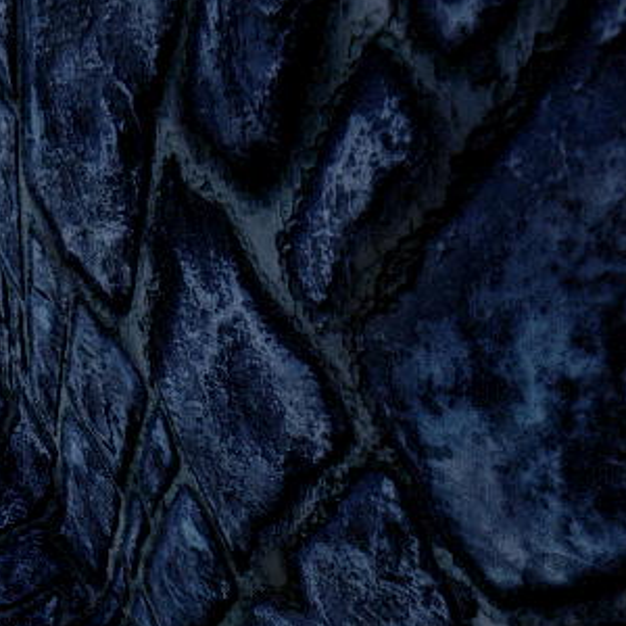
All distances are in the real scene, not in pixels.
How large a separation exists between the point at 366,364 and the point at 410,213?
27 cm

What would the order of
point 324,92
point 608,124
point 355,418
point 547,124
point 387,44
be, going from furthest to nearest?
point 355,418 > point 324,92 > point 387,44 > point 547,124 > point 608,124

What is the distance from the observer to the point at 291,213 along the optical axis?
1.24m

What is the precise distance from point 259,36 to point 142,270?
30.8 inches

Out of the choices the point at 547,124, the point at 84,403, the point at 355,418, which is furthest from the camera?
the point at 84,403

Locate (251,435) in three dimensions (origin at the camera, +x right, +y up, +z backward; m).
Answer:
(-0.15, -0.29, -1.55)

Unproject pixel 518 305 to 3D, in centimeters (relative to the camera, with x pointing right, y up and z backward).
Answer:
(25, 0, -91)

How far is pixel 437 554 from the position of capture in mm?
1129

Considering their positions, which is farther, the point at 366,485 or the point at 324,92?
the point at 366,485

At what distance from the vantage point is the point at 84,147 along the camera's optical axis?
6.29ft

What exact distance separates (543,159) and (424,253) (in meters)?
0.21

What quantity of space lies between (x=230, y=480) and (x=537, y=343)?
1029mm

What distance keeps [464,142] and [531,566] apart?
0.59 metres

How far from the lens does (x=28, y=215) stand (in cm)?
254

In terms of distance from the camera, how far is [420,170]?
994 millimetres

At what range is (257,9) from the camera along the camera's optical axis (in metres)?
1.19

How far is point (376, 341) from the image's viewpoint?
1.14 m

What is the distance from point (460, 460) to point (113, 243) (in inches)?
49.8

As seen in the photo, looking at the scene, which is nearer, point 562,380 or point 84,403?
point 562,380

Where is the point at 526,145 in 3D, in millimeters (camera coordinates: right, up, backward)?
(236, 179, -864)

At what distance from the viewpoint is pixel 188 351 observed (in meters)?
1.71

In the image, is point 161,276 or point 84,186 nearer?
point 161,276

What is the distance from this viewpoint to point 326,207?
1.16 metres
